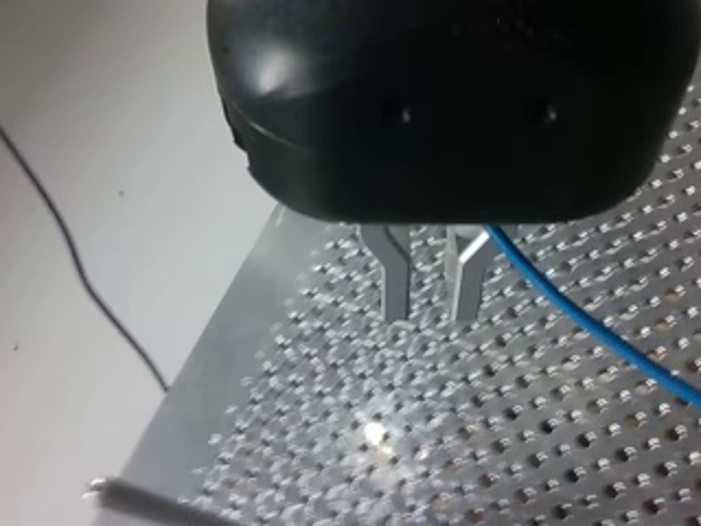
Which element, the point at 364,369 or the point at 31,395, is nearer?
the point at 364,369

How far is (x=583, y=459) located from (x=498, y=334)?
3.33 inches

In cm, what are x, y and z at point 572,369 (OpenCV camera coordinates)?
(12.5, 6.0, 36.8)

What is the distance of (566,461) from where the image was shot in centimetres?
34.5

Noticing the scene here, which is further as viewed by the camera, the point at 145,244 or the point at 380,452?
the point at 145,244

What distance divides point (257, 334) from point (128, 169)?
21.3 centimetres

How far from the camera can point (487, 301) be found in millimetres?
403

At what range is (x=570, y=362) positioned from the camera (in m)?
0.372

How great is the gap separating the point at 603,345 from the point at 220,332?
0.244 meters

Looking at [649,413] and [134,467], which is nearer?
[649,413]

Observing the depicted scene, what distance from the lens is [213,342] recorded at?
17.59 inches

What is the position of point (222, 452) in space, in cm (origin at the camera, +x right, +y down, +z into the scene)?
(-7.8, 11.5, 40.6)

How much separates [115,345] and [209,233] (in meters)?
0.103

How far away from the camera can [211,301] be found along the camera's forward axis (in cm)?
46.8

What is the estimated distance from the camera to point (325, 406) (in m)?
0.400

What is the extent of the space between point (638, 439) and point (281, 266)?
249 mm

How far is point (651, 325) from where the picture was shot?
1.203 feet

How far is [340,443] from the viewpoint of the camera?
1.268ft

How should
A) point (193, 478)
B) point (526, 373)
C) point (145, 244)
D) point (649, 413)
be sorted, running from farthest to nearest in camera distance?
point (145, 244), point (193, 478), point (526, 373), point (649, 413)

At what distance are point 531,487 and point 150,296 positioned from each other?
29.4cm

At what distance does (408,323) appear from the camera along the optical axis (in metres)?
0.411

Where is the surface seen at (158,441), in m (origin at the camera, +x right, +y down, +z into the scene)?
(-0.121, 0.113, 0.423)

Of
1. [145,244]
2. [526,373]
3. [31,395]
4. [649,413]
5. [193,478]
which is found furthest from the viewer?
[145,244]
